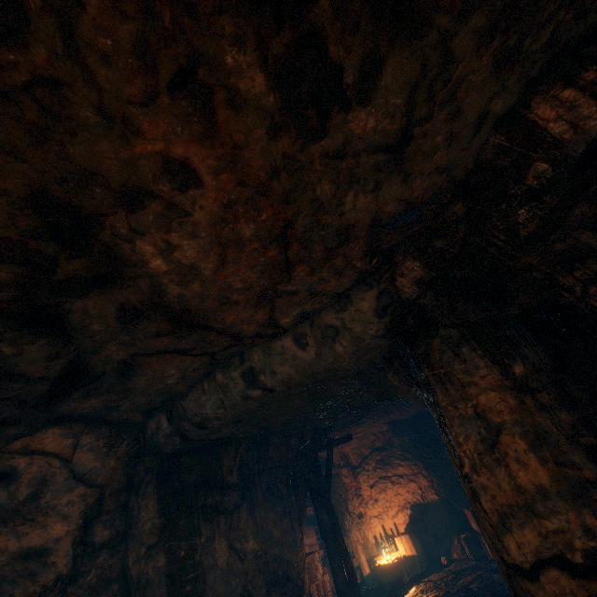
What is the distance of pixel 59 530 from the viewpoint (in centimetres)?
493

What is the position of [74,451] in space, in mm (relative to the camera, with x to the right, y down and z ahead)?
(-3805, 2587, 5062)

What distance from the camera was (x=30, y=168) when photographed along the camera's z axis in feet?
6.87

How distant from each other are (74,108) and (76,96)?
8cm

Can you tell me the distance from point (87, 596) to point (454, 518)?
35.8 ft

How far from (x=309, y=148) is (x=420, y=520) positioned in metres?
13.7

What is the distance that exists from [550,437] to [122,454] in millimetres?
6742

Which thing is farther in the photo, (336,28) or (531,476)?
(531,476)

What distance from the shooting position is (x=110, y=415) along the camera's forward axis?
5.56 metres

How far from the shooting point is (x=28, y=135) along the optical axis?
193 cm

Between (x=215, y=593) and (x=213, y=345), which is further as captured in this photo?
(x=215, y=593)

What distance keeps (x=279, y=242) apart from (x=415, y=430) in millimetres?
11747

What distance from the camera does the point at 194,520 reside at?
5.83 metres

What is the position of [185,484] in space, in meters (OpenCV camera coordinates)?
(-2.33, 3.83, 6.14)

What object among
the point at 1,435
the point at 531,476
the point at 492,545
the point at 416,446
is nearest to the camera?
the point at 531,476

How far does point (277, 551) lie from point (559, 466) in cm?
664

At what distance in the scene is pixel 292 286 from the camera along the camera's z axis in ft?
13.7

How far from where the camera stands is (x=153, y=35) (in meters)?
1.81

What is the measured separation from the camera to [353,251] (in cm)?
390

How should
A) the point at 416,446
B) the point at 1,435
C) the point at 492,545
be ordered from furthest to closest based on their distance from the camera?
the point at 416,446
the point at 1,435
the point at 492,545

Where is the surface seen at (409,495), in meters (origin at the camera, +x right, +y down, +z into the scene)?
(4.32, 7.65, 11.57)

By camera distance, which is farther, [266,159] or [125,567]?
[125,567]

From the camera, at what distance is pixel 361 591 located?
10.0 m
